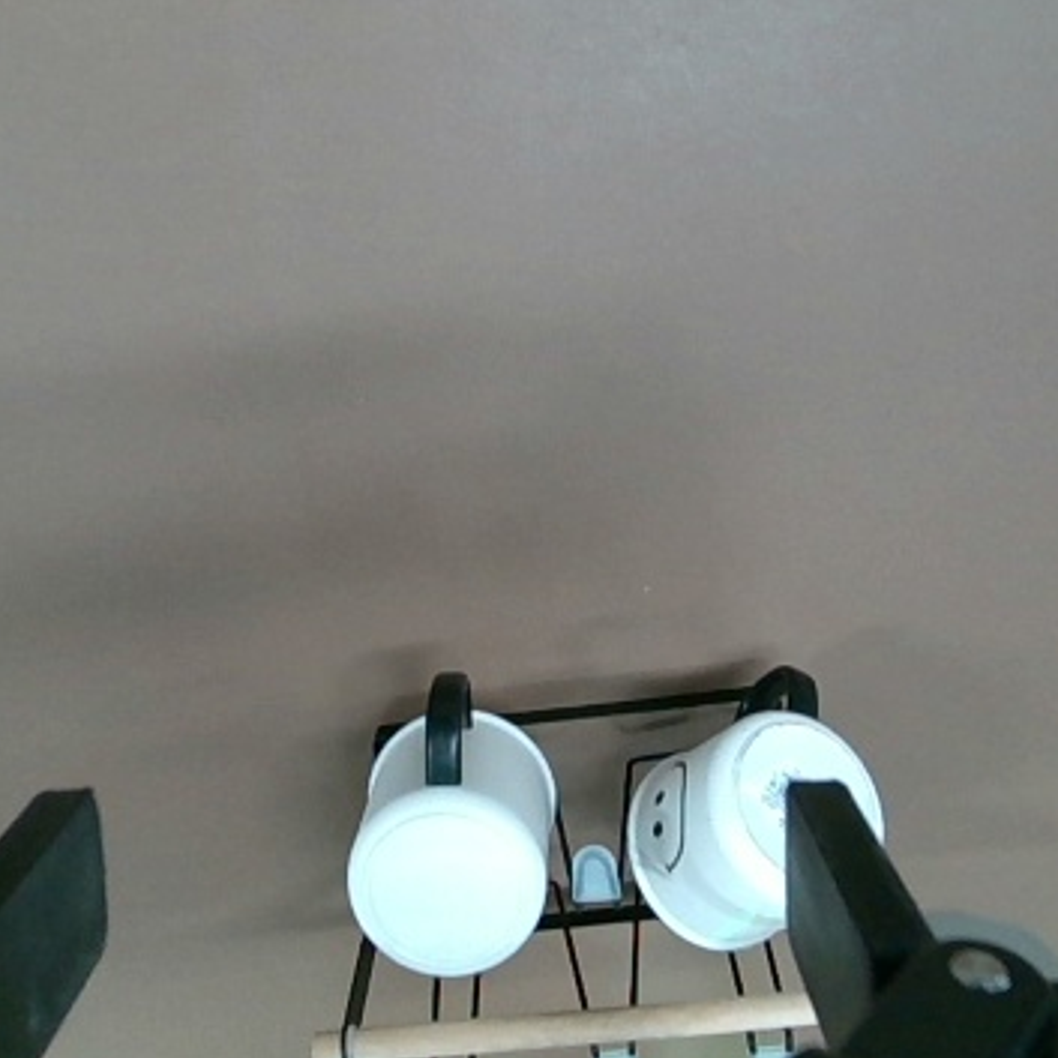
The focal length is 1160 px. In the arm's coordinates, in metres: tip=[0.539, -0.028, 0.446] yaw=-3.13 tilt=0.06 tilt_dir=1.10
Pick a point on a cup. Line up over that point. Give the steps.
Cup: pixel (451, 840)
Spot straight below the gripper: (518, 351)
Offset right in the picture ≈ -0.028 m
Offset up in the picture ≈ -0.187 m
Picture right, in the arm's axes = (cos(yaw), sin(yaw)) = (cos(-3.13), sin(-3.13)) = (-1.000, -0.012)
Picture up, in the arm's axes = (-sin(yaw), cos(yaw)) = (0.012, -1.000)
Move = offset right · picture right + offset up · picture up = -0.028 · (-1.000, -0.012) + (-0.187) · (0.012, -1.000) = (0.026, 0.187) m
New position = tip + move = (0.539, -0.028) + (0.026, 0.187) = (0.565, 0.159) m
Distance to move = √(0.026² + 0.187²) = 0.189 m
Lined up before the move (within 0.02 m)? 0.189 ≥ 0.02, so no
